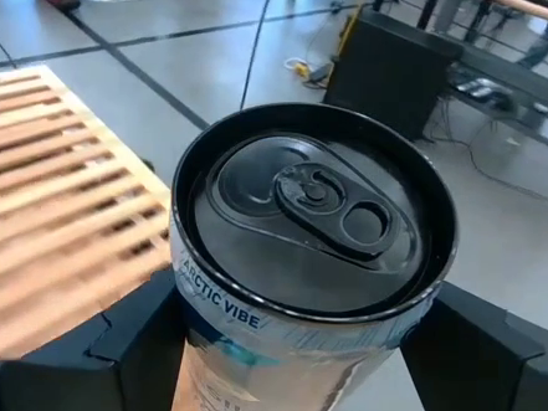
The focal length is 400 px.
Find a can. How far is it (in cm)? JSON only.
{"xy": [316, 229], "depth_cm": 7.1}
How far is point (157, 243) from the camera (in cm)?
30.1
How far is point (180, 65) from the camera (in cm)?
263.5
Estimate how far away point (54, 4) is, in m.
3.00
